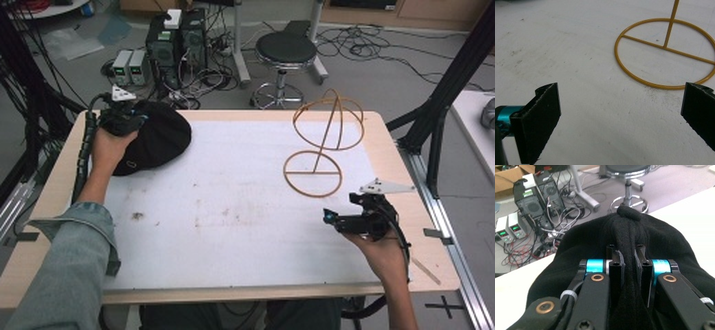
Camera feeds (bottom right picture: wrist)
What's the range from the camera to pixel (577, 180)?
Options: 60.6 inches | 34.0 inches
60.6 inches
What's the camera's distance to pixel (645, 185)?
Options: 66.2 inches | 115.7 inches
66.2 inches
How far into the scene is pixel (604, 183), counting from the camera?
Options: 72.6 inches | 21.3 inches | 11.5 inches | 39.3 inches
72.6 inches
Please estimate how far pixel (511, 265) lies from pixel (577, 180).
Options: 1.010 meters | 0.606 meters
1.010 meters
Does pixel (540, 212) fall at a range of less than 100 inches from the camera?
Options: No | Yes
Yes
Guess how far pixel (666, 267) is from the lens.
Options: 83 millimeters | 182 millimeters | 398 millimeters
83 millimeters
